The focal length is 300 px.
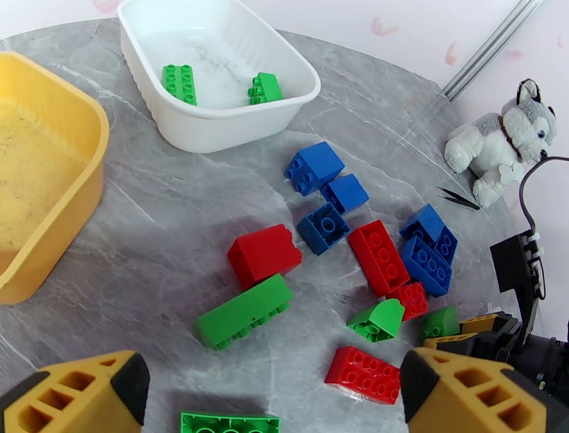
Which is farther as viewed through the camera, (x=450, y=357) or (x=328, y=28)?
(x=328, y=28)

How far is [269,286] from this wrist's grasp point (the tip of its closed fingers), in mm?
102

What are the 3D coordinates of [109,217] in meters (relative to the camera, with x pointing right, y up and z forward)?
(-0.127, 0.004, 0.201)

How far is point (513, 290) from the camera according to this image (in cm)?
36.8

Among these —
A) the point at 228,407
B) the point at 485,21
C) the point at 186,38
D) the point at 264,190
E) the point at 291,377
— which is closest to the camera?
the point at 228,407

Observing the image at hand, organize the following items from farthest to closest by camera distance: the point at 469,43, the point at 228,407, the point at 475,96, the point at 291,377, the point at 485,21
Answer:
the point at 475,96, the point at 469,43, the point at 485,21, the point at 291,377, the point at 228,407

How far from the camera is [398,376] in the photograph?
20.5 cm

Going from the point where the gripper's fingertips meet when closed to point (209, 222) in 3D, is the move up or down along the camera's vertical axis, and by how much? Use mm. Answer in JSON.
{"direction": "up", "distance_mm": 49}

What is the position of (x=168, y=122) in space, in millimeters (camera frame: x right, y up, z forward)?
(-86, 80, 217)

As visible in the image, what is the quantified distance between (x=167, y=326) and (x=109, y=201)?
0.348 feet

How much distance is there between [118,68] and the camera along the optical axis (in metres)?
0.27

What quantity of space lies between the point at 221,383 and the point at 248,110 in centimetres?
19.5

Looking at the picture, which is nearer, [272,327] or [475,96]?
[272,327]

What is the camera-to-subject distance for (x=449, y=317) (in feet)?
0.79

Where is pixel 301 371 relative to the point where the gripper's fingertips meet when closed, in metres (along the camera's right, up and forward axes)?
(0.017, -0.062, 0.114)

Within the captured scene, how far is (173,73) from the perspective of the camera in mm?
255

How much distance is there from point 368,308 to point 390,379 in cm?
6.4

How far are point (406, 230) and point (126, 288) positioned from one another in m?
0.27

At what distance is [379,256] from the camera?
9.89 inches

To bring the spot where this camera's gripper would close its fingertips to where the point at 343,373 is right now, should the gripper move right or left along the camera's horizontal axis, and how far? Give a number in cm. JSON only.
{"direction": "right", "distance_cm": 4.6}

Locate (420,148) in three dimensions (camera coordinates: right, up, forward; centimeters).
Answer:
(22.0, 11.4, 40.7)

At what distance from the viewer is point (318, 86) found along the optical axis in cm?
25.7

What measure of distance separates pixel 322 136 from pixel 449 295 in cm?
23.8

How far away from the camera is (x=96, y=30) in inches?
11.23

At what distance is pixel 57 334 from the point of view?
0.15 metres

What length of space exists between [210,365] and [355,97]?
1.268ft
